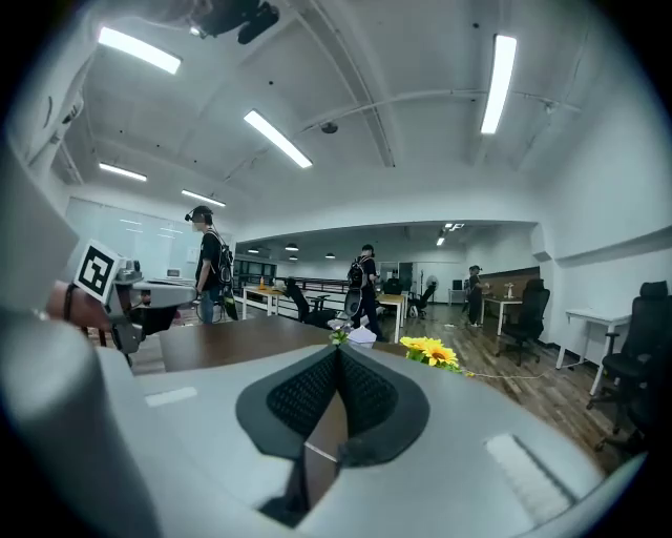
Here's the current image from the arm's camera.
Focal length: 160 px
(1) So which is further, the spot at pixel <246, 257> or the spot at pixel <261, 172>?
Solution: The spot at pixel <246, 257>.
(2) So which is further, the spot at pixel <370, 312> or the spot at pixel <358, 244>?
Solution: The spot at pixel <358, 244>.
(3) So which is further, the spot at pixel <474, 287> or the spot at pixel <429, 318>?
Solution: The spot at pixel <429, 318>.
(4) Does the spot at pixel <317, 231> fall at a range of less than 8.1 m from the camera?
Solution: Yes.
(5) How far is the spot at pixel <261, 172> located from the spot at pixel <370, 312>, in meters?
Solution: 3.85 m.
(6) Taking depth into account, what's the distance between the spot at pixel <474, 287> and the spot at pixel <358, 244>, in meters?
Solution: 3.41 m.
